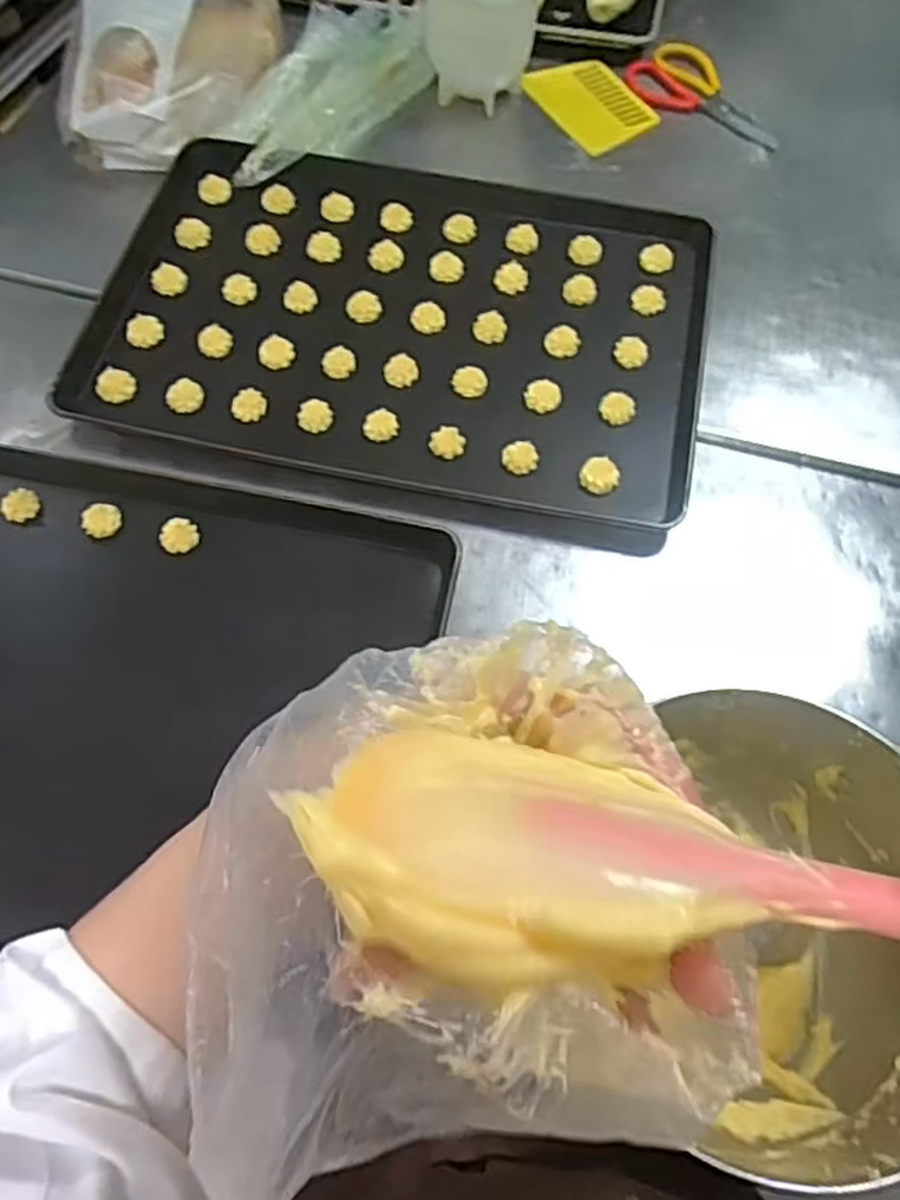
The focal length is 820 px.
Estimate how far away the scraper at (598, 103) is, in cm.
102.4
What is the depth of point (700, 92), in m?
1.016
